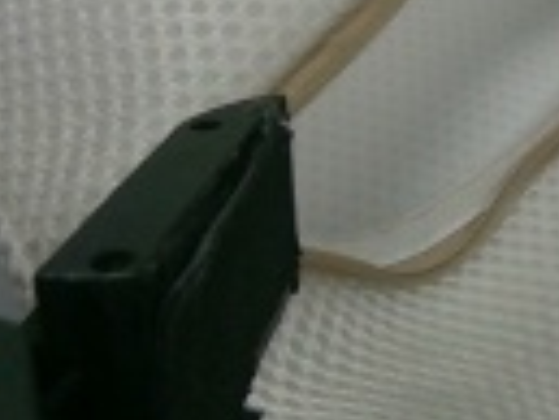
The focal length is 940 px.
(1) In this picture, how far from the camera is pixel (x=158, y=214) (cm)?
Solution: ~8.0 cm
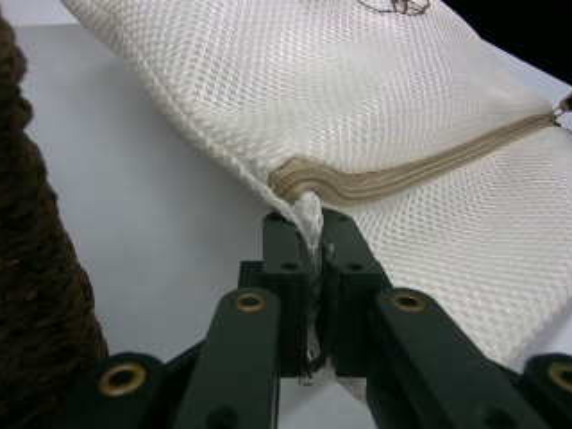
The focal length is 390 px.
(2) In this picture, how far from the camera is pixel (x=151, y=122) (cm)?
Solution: ~23.2 cm
